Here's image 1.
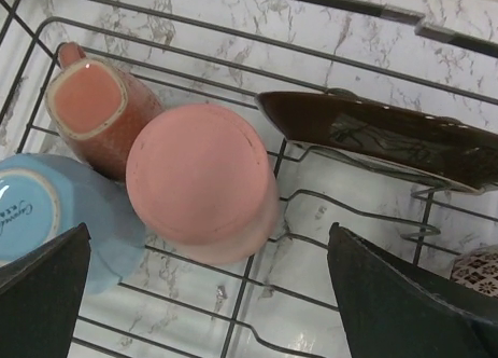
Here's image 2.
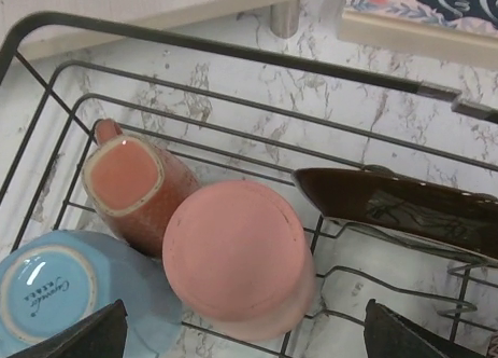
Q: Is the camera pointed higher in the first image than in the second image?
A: no
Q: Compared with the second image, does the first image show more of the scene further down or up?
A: down
